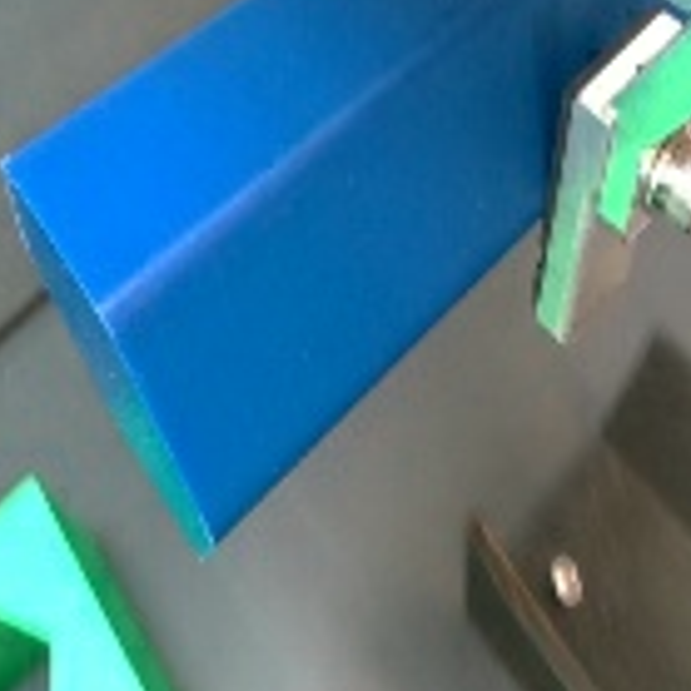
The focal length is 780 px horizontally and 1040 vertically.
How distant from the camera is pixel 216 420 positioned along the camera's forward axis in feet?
0.354

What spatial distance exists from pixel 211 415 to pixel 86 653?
176 millimetres

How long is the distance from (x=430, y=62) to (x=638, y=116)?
0.031 meters

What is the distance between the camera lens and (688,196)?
11.0 centimetres

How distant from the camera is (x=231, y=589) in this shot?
31.0 cm

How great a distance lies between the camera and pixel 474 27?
11.4cm

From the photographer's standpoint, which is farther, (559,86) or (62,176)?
(559,86)

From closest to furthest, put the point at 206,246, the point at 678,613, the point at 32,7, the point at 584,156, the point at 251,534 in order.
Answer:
the point at 206,246 → the point at 584,156 → the point at 678,613 → the point at 251,534 → the point at 32,7

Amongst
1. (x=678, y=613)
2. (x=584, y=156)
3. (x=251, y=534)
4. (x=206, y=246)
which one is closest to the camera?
(x=206, y=246)

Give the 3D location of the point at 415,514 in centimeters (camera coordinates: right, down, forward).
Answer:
(2.8, 5.1, 31.2)

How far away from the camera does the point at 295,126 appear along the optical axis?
0.104 m

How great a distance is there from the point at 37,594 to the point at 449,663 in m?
0.145

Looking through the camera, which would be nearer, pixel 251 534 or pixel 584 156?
pixel 584 156

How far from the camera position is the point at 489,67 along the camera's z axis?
11.8cm

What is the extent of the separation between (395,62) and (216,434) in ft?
0.151

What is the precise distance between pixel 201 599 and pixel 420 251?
217mm

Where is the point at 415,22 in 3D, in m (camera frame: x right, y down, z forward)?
(0.010, -0.035, 0.113)

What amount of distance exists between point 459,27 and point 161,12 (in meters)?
0.287

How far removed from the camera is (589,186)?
120mm

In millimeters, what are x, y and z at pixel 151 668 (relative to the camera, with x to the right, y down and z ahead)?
(-69, 87, 288)

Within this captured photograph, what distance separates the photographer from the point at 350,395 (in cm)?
12.4

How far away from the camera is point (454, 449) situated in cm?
31.9

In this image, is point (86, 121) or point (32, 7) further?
point (32, 7)
